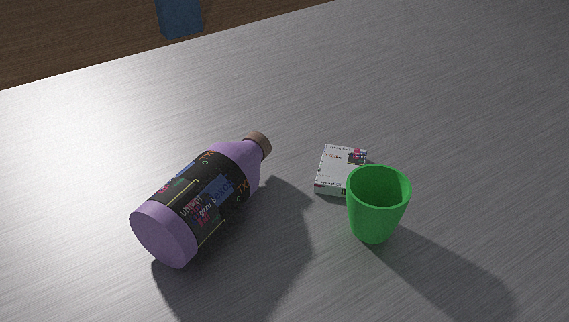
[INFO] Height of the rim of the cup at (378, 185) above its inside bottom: 53 mm
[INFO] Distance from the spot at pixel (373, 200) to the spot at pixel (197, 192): 165 mm
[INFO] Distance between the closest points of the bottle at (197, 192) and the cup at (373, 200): 83 mm
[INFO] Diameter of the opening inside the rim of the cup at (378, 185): 50 mm
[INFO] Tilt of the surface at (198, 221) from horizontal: 59 deg
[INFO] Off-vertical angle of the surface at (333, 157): 90 deg
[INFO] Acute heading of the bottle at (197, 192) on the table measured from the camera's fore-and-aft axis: 32 deg
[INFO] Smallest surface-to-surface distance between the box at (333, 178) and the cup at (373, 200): 13 mm
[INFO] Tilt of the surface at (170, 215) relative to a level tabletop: 23 deg
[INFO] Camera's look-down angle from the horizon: 41 deg
